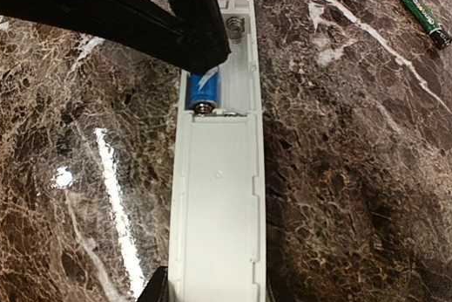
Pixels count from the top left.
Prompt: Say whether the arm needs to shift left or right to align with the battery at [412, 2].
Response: Right

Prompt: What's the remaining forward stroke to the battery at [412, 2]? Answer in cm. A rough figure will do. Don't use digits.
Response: Nine centimetres

